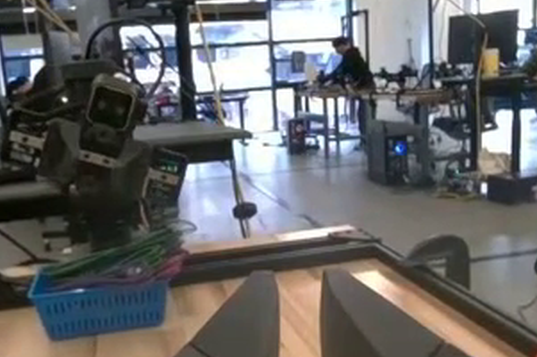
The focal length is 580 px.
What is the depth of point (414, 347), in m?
0.07
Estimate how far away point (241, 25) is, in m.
5.68
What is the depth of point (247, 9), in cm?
568.3
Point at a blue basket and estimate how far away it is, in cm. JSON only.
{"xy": [81, 313], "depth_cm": 62.2}
